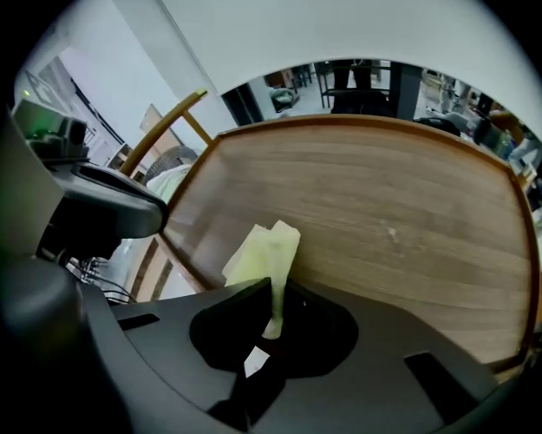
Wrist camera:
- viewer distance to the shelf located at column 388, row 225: 9.4 centimeters.
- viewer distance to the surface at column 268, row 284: 9.5 centimeters.
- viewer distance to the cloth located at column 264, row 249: 12.3 centimeters.
